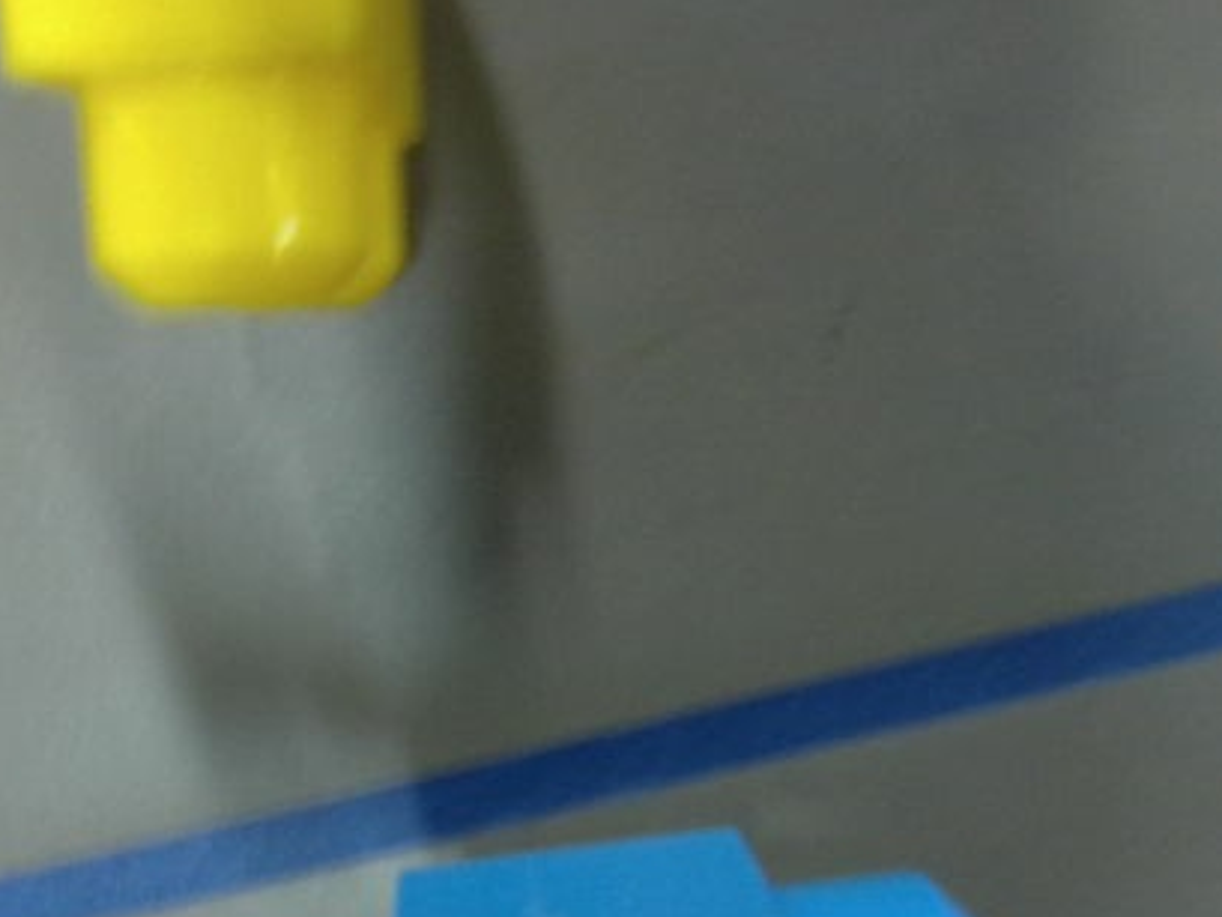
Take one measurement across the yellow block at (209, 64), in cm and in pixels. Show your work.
Real span ≈ 5.4 cm
Opposite edges: (8, 71), (417, 58)
Span in pixels = √((417 - 8)² + (71 - 58)²) = 409 px
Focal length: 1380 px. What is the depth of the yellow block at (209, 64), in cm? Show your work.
Distance = focal length · real span / span in pixels = 1380 · 5.4 / 409 = 18.2 cm
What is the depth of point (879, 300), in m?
0.209
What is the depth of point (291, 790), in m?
0.218
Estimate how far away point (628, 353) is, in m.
0.210
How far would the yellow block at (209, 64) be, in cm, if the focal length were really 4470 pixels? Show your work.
Distance = focal length · real span / span in pixels = 4470 · 5.4 / 409 = 59.0 cm
